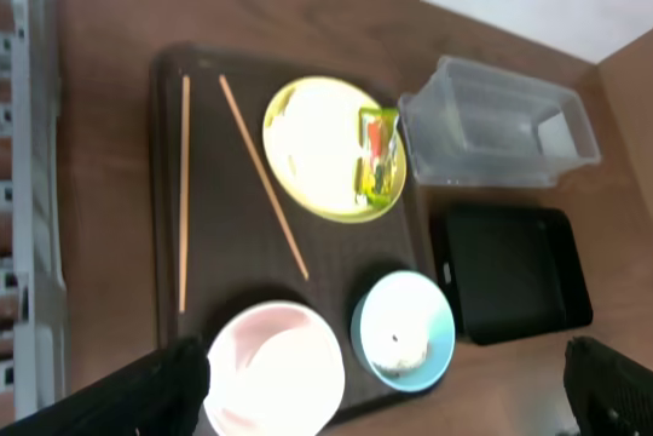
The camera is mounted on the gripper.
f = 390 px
Input: depth from camera for the white bowl at <277, 379>
[a] 140.5 centimeters
[b] 89.7 centimeters
[c] 57.3 centimeters
[d] 36.6 centimeters
Output: [d] 36.6 centimeters
Input: depth from camera for the thin wooden chopstick at <224, 82>
[a] 42.9 centimeters
[b] 9.2 centimeters
[c] 19.9 centimeters
[d] 4.2 centimeters
Output: [a] 42.9 centimeters
Input: depth from camera for the yellow plate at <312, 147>
[a] 46.5 centimeters
[b] 76.5 centimeters
[c] 206.6 centimeters
[d] 125.7 centimeters
Output: [a] 46.5 centimeters
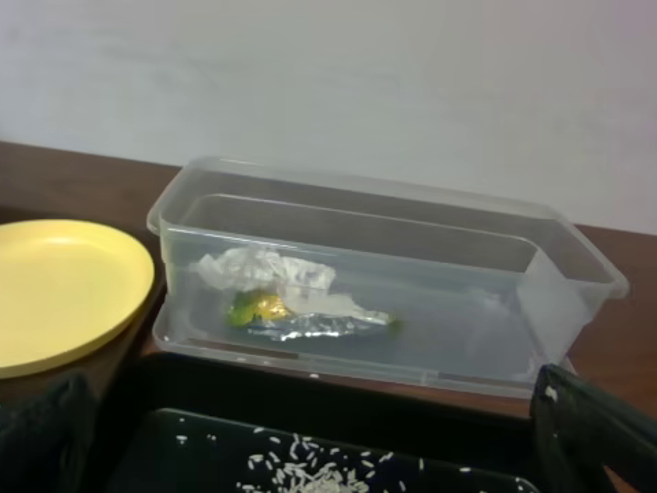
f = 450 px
Input: depth from camera for the plate at <14, 299>
[a] 16.8 centimeters
[b] 34.4 centimeters
[c] 8.2 centimeters
[d] 70.6 centimeters
Output: [b] 34.4 centimeters
